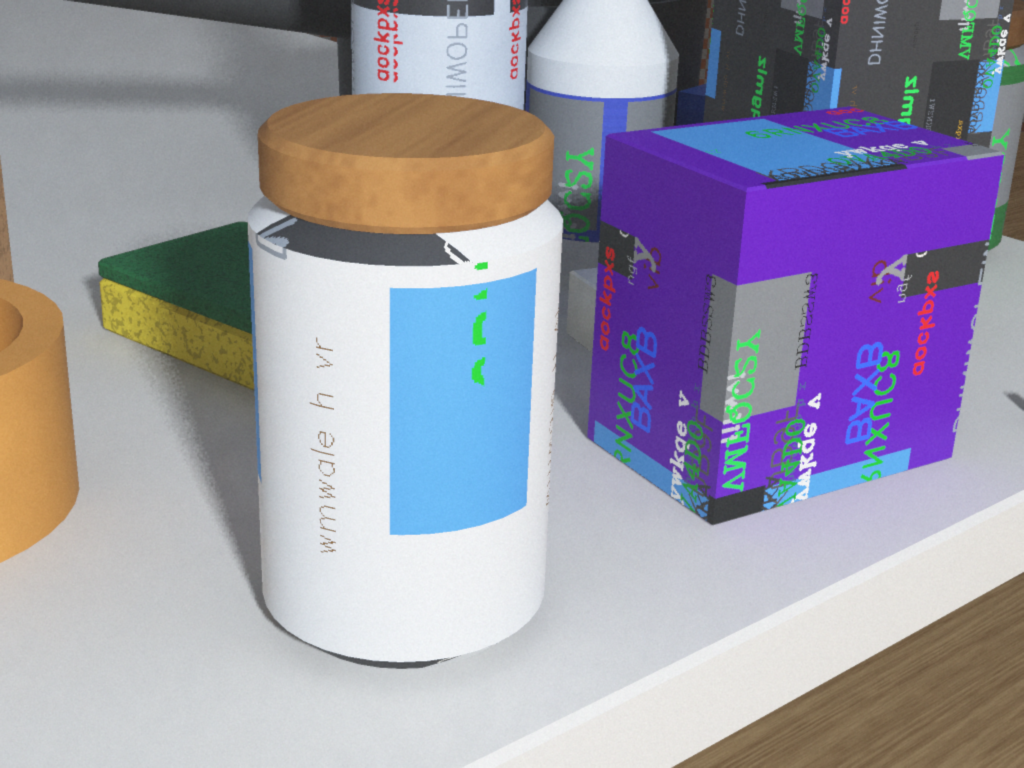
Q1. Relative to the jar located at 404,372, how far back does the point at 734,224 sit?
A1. Approx. 0.069 m

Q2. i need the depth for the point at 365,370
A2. Approx. 0.286 m

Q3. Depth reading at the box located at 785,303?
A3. Approx. 0.368 m

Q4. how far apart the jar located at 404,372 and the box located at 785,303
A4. Approx. 0.125 m

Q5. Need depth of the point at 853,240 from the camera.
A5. Approx. 0.373 m

